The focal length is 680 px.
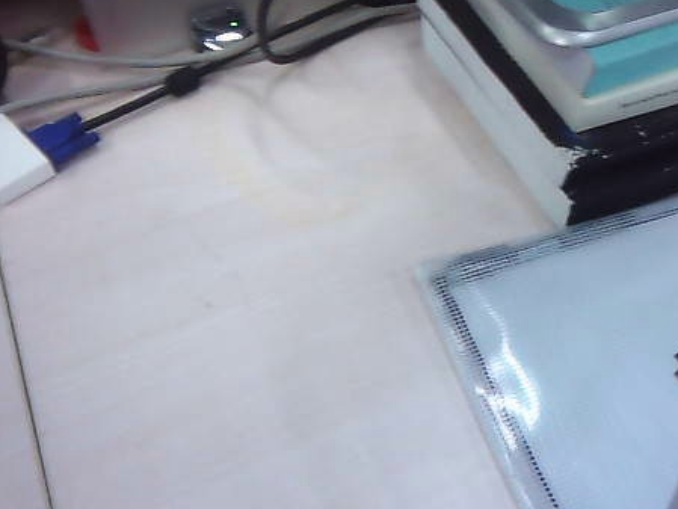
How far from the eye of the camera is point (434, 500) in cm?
32.5

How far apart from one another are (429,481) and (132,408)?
157mm

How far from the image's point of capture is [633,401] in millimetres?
351

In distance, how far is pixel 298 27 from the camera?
540 mm

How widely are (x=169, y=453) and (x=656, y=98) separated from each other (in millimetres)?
347

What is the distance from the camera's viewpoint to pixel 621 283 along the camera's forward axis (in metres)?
0.398

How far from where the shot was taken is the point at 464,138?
47.9 cm

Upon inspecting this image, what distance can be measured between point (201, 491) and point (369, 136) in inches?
10.31

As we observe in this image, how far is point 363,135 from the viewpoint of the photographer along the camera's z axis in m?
0.483

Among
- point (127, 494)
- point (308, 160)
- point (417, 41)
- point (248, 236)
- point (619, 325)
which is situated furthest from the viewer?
point (417, 41)

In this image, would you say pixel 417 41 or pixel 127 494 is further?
pixel 417 41

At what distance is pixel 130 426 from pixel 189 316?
0.227 feet

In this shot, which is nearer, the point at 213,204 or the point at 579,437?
the point at 579,437

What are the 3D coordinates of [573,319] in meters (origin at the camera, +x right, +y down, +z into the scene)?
(0.135, 0.037, 0.384)

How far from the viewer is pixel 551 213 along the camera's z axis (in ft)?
1.405

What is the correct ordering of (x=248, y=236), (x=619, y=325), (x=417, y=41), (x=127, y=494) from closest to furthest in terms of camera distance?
1. (x=127, y=494)
2. (x=619, y=325)
3. (x=248, y=236)
4. (x=417, y=41)

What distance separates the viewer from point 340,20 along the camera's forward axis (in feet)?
1.809

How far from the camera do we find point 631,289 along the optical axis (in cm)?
39.6

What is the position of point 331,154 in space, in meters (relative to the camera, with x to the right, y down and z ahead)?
(-0.005, -0.067, 0.472)

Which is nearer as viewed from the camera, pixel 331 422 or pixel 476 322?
pixel 331 422

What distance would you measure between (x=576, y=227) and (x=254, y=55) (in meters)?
0.271

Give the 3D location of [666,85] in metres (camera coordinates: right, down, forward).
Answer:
(0.199, -0.103, 0.410)

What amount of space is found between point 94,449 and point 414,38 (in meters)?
0.380
